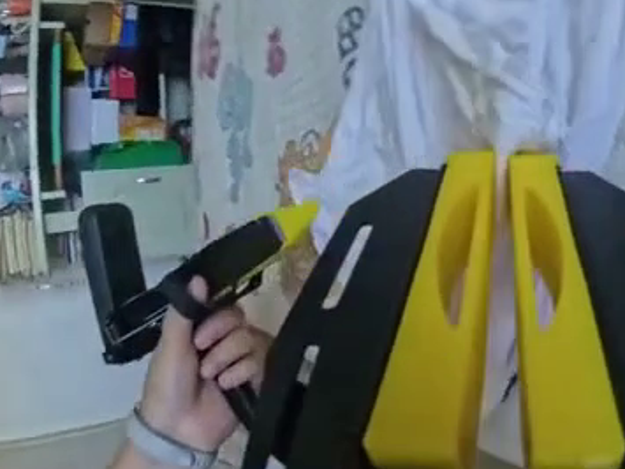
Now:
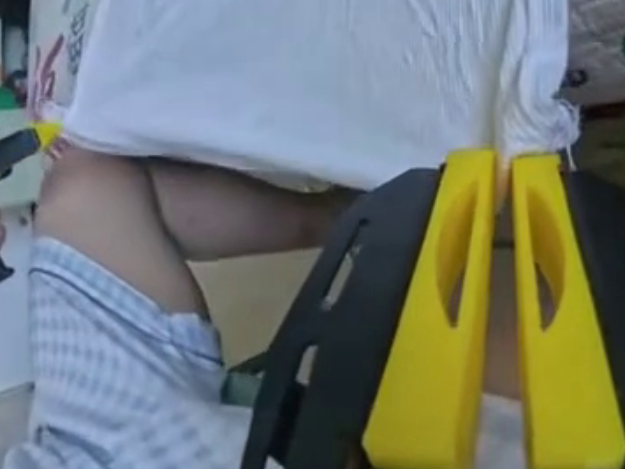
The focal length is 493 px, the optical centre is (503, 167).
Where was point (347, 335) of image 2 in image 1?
on the gripper
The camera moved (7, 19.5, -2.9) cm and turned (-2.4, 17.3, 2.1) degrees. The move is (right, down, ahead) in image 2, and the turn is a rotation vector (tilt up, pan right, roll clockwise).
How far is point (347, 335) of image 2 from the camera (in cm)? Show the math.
Same point in image 1: it moves with the camera, so can't triangulate
Estimated depth ≈ 7.4 cm
